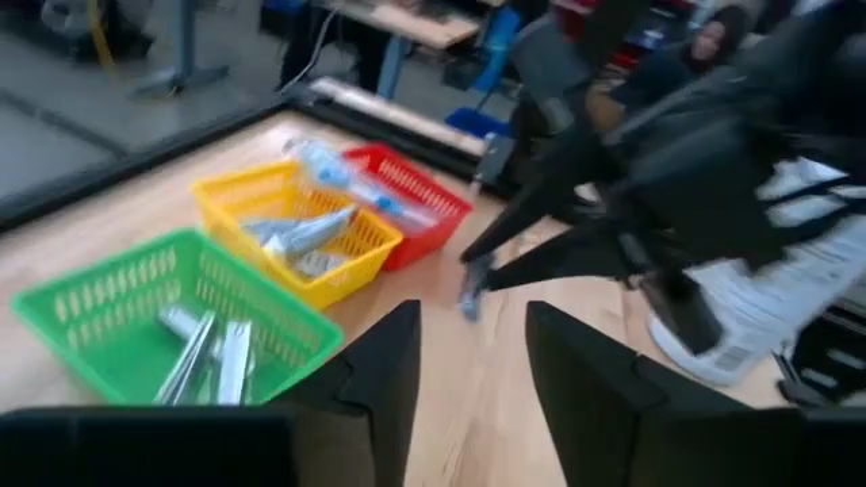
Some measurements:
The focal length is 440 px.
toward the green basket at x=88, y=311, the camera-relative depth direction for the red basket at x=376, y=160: closer
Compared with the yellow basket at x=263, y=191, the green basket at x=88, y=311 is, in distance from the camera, closer.
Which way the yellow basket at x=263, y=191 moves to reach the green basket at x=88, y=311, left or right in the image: left.
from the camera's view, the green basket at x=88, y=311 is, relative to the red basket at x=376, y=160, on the left.
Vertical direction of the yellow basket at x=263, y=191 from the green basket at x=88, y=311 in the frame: up
